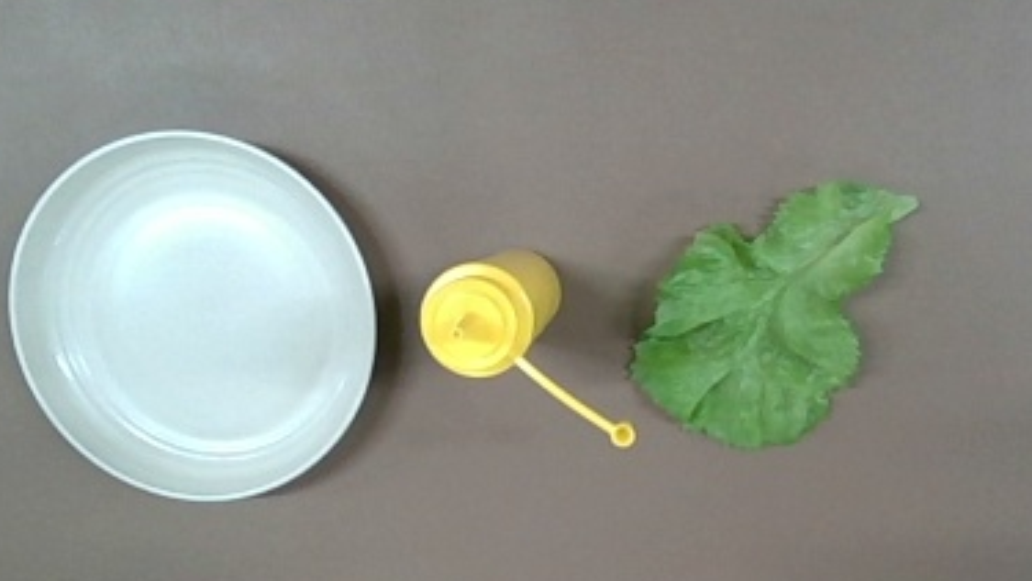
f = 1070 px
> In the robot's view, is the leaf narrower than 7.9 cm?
no
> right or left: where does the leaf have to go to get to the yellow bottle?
left
